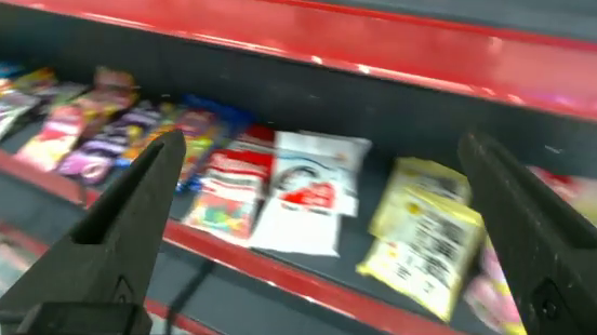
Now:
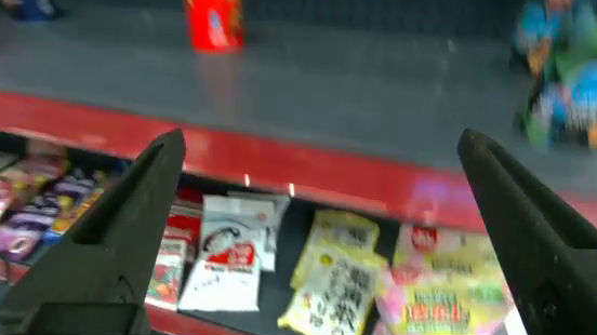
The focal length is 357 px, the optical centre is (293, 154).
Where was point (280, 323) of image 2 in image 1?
[362, 272]
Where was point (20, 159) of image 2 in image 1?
[90, 89]
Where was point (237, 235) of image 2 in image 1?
[314, 174]
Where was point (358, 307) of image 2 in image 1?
[451, 261]
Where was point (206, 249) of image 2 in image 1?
[280, 187]
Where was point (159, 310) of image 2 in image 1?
[230, 245]
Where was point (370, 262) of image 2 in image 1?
[462, 215]
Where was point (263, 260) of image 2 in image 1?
[342, 203]
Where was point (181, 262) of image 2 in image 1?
[253, 198]
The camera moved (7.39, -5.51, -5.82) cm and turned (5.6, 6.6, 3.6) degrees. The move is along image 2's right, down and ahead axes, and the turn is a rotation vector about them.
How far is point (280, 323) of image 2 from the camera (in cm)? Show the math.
Match in image 1: (362, 272)
Lens distortion: small
With the camera's turn undone = (362, 272) rotated by (-5.6, -6.6, -3.6) degrees = (330, 306)
Shift in x = 330 − 280 = 50 px
Pixels from centre = 330 − 293 = 37 px
Depth = (focal length × move right − pixels from centre × move ahead) / shift = (357 × 7.39 − 37 × (-5.82)) / 50 = (2638.23 − (-215.34)) / 50 = 2853.57 / 50 = 57.1 cm
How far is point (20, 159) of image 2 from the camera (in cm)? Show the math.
Match in image 1: (90, 89)
Lens distortion: small
With the camera's turn undone = (90, 89) rotated by (-5.6, -6.6, -3.6) degrees = (31, 136)
Shift in y = 136 − 159 = -23 px
Pixels from centre = 136 − 154 = -18 px
Depth = (focal length × move down − pixels from centre × move ahead) / shift = (357 × (-5.51) − (-18) × (-5.82)) / (-23) = (-1967.07 − 104.76) / (-23) = -2071.83 / (-23) = 90.1 cm
